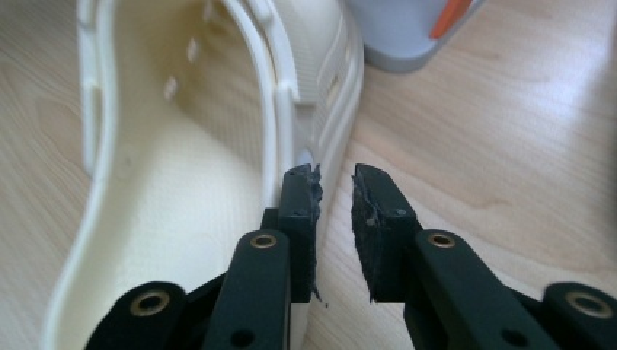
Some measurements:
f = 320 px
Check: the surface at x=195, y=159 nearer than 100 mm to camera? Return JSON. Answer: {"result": false}
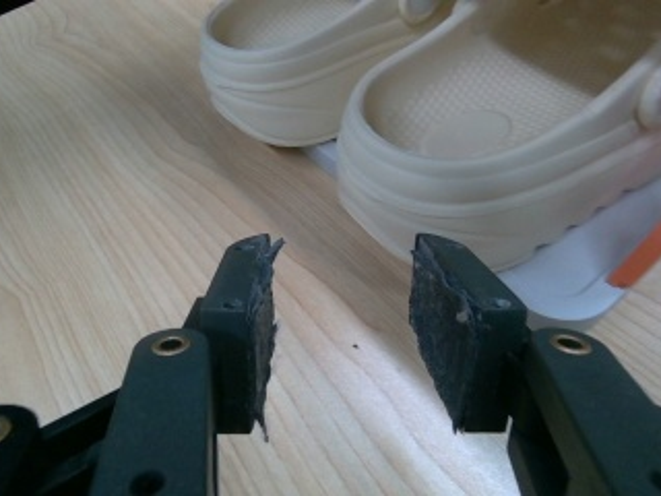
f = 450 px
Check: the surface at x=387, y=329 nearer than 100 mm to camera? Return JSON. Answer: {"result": false}
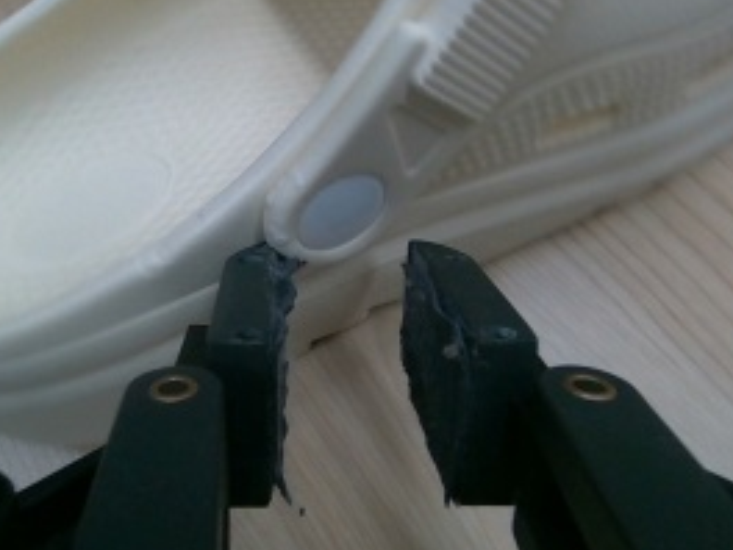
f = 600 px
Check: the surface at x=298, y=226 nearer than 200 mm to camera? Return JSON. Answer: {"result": true}
